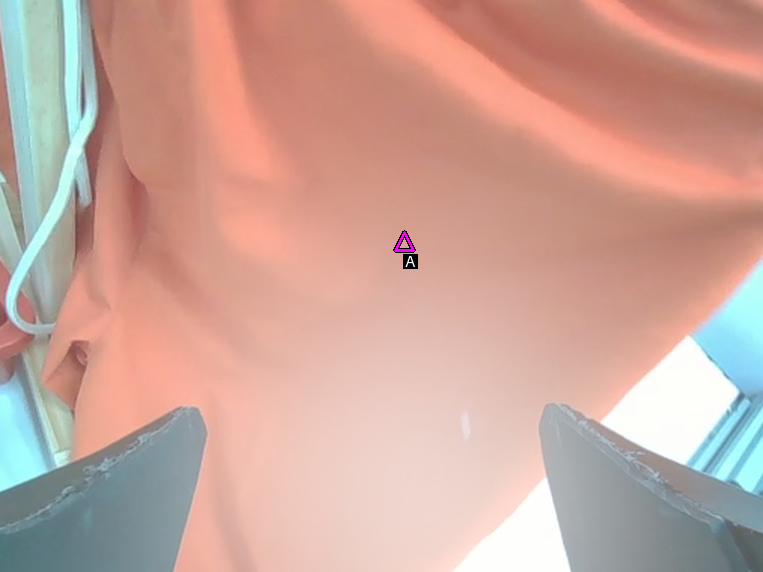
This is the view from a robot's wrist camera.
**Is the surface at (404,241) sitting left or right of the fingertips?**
Right.

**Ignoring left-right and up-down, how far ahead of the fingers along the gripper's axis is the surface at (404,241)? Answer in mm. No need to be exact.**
85 millimeters.

